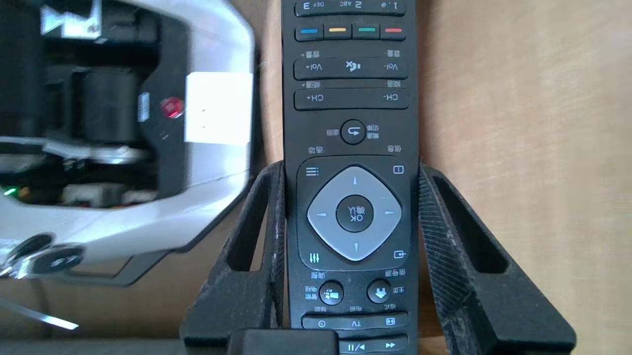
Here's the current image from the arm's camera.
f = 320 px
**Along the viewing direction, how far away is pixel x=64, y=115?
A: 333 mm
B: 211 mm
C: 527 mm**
C: 527 mm

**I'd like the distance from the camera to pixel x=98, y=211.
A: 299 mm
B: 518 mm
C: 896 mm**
B: 518 mm

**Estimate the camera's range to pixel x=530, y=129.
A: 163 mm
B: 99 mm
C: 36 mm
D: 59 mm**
A: 163 mm

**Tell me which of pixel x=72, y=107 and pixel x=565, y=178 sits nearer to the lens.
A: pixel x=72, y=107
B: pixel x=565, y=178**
B: pixel x=565, y=178

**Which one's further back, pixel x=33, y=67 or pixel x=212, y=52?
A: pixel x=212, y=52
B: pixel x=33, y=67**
A: pixel x=212, y=52

